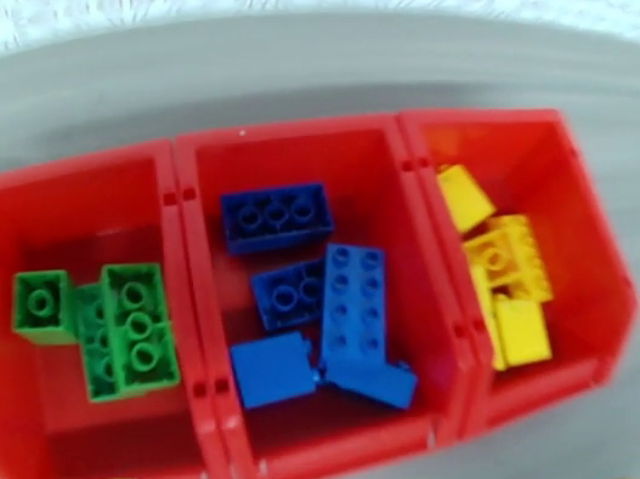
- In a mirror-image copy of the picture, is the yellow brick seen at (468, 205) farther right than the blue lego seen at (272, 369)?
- no
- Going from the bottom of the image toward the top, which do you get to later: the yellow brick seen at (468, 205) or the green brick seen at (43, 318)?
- the yellow brick
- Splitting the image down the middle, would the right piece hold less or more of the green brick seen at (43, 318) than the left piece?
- less
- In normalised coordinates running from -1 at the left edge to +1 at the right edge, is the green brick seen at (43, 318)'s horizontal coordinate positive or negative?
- negative
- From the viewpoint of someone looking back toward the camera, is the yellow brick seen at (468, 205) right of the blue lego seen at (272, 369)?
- no
